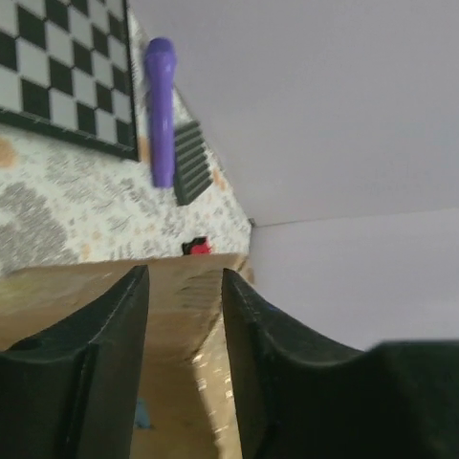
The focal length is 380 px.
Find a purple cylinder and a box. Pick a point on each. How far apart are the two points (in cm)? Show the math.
Purple cylinder: pixel (161, 59), depth ≈ 57.0 cm
Box: pixel (186, 386), depth ≈ 16.8 cm
Gap in the image plane ≈ 33.6 cm
Depth gap = 57.0 − 16.8 = 40.2 cm
Distance = √(gap in the image plane² + depth gap²) = √(33.6² + 40.2²) = 52.4 cm
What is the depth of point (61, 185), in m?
0.406
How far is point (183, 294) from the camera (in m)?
0.205
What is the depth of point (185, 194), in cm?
63.6
